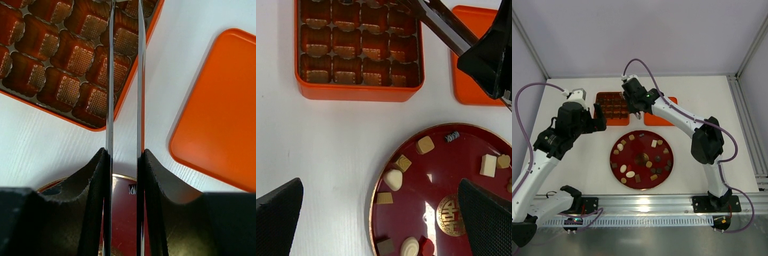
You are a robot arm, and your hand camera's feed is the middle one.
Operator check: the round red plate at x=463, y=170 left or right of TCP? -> It's right for the round red plate at x=463, y=170.
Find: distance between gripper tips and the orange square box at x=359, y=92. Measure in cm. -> My estimate: 24.6 centimeters.
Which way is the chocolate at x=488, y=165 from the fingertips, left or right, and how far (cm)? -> 17.9 centimeters to the right or so.
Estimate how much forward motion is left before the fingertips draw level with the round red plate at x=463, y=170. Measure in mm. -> 176 millimeters in the pointing direction.
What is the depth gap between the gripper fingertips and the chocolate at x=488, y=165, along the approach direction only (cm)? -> Something like 17.9 centimeters.
